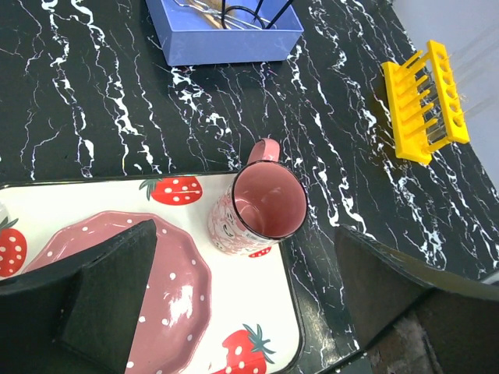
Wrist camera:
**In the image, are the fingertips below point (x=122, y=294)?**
no

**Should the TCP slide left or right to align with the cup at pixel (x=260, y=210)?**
right

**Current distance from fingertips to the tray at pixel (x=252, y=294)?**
approx. 26.8 cm

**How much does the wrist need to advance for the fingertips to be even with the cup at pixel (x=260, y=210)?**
approx. 16.7 cm

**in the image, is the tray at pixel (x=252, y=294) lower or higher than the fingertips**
lower

